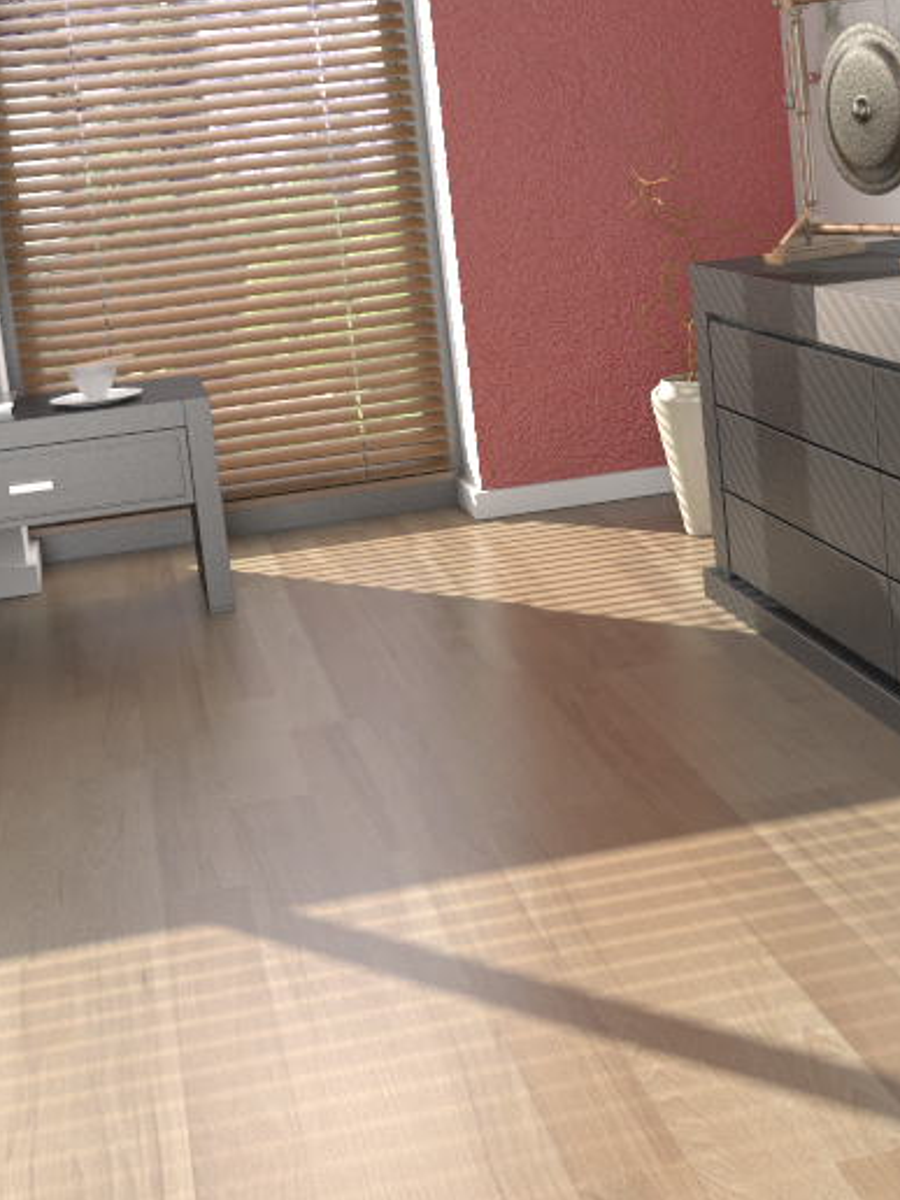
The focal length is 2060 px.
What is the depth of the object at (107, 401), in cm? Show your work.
Opposite edges: (48, 403), (142, 393)
Real size ≈ 18.4 cm
Apparent size = √((142 − 48)² + (403 − 393)²) = 95 px
Distance = focal length × real size / apparent size = 2060 × 18.4 / 95 = 399.0 cm
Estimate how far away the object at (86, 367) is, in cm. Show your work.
Opposite edges: (43, 368), (123, 364)
Real size ≈ 15.6 cm
Apparent size = √((123 − 43)² + (368 − 364)²) = 80 px
Distance = focal length × real size / apparent size = 2060 × 15.6 / 80 = 401.7 cm
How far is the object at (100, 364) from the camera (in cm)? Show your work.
Opposite edges: (63, 369), (135, 359)
Real size ≈ 14.2 cm
Apparent size = √((135 − 63)² + (369 − 359)²) = 73 px
Distance = focal length × real size / apparent size = 2060 × 14.2 / 73 = 400.7 cm
